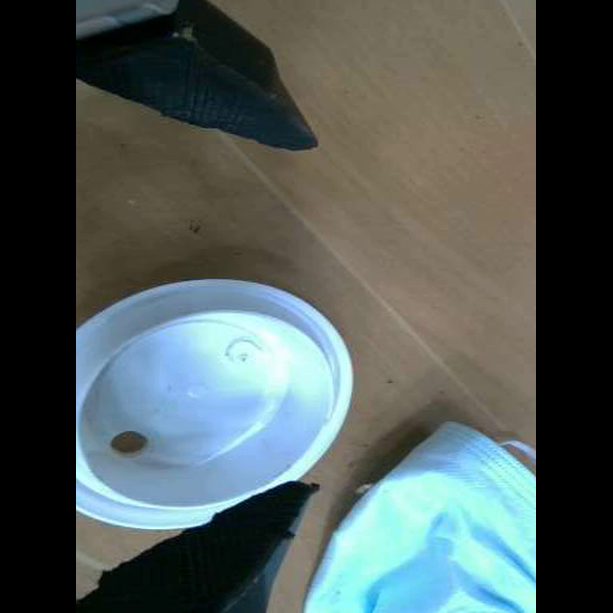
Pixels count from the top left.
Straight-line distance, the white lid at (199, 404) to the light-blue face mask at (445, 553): thirteen centimetres.
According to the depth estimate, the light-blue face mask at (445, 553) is twenty-one centimetres from the camera.
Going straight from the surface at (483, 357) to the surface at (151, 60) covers twenty-two centimetres.
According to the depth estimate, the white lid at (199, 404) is eighteen centimetres from the camera.
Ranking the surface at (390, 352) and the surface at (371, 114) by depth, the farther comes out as the surface at (390, 352).
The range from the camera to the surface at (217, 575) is nine centimetres.
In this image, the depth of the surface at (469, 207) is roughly twenty-two centimetres.
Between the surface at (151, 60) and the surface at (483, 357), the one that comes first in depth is the surface at (151, 60).
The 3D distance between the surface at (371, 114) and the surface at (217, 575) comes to nineteen centimetres.
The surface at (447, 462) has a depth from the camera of nineteen centimetres.
